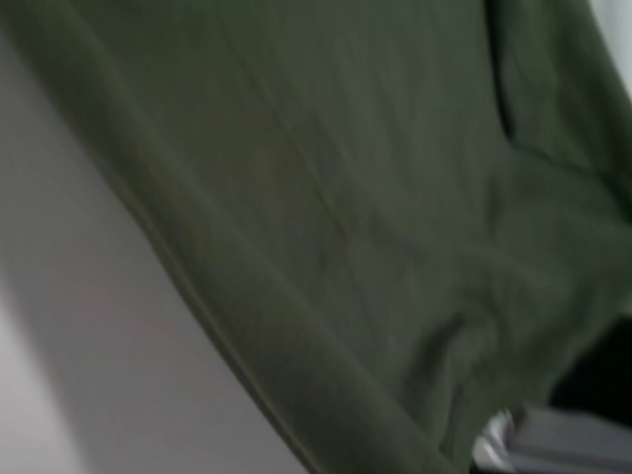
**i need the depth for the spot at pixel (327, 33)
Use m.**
0.302 m.

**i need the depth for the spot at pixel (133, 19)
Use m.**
0.227 m.

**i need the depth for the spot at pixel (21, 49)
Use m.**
0.193 m.

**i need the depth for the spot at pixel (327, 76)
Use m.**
0.300 m.

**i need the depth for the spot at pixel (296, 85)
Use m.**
0.283 m.

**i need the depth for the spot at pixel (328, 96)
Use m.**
0.299 m.

